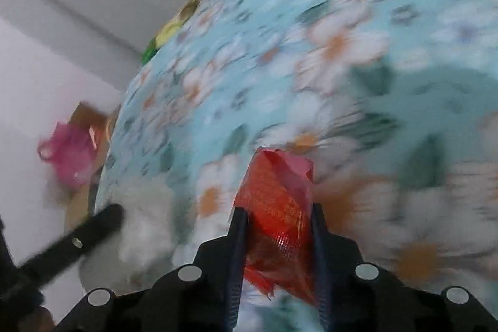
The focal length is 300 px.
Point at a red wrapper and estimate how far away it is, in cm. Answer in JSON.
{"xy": [274, 194], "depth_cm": 11.6}
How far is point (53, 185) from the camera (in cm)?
117.4
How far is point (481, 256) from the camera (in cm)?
8.9
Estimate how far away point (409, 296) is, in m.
0.066
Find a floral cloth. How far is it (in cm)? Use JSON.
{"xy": [482, 120], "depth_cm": 11.1}
